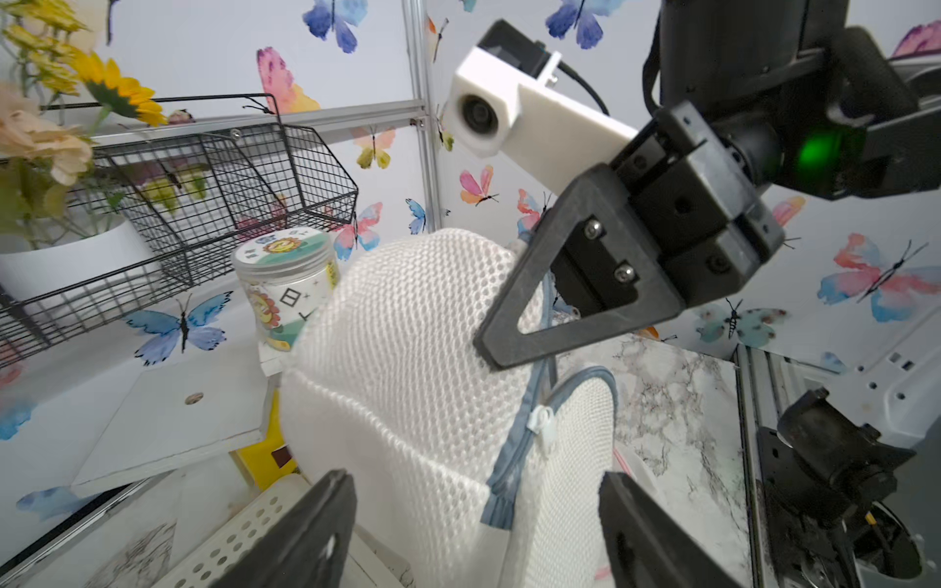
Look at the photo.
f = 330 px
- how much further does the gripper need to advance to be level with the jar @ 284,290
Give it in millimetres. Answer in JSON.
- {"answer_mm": 196}
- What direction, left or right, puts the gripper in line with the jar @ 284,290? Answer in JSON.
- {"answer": "left"}
